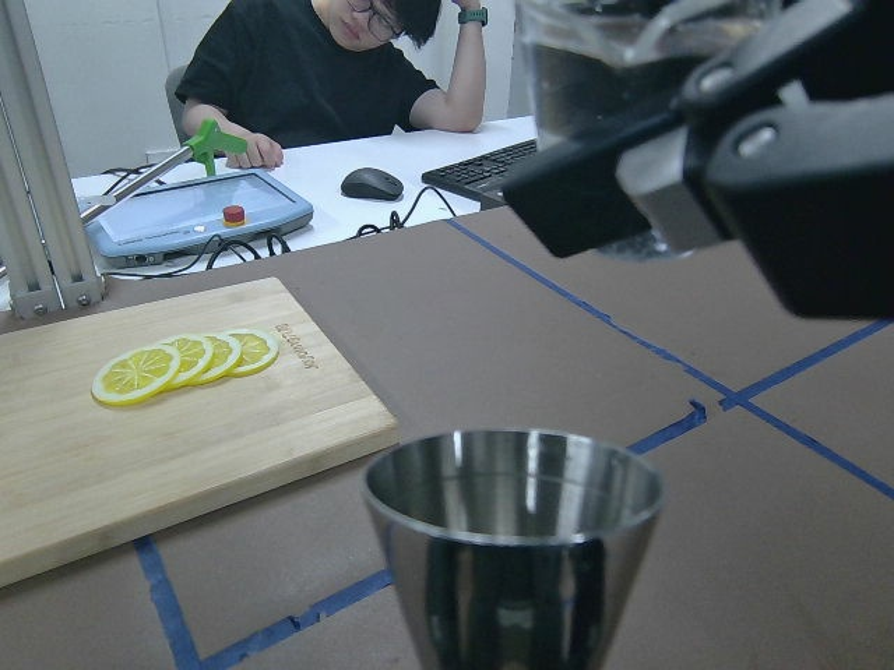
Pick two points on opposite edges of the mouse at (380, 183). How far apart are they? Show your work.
Actual size: about 10.1 cm
Opposite edges: (343, 181), (402, 185)
Size in the image = sqrt((402 - 343)^2 + (185 - 181)^2) = 59 px
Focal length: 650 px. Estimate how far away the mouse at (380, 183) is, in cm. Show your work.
Distance = focal length * actual size / size in the image = 650 * 10.1 / 59 = 111.3 cm
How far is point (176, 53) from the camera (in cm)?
221.1
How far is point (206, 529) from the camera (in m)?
0.36
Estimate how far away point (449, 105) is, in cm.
145.4
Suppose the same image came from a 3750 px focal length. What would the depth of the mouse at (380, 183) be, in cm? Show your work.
Distance = focal length * actual size / size in the image = 3750 * 10.1 / 59 = 641.9 cm
